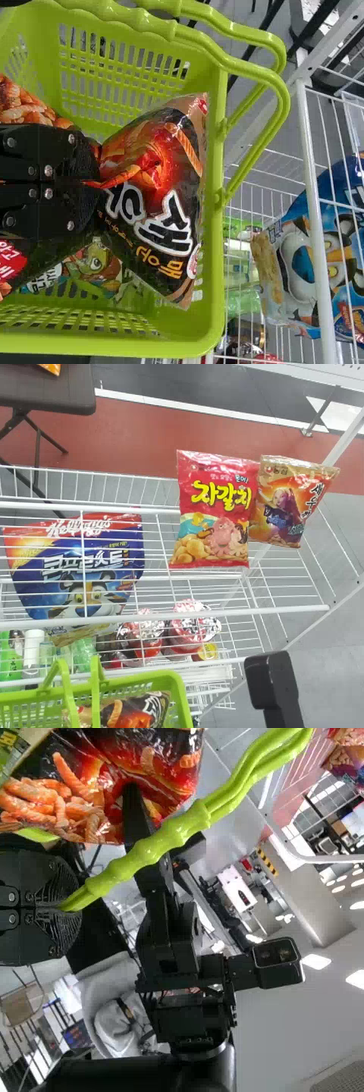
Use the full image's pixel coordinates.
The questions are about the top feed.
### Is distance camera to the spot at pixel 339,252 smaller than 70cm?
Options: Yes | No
Yes

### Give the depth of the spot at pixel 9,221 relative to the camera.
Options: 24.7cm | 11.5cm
11.5cm

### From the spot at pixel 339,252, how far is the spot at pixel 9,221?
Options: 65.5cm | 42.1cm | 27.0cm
42.1cm

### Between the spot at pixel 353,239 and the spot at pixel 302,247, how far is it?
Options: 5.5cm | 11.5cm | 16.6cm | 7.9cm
7.9cm

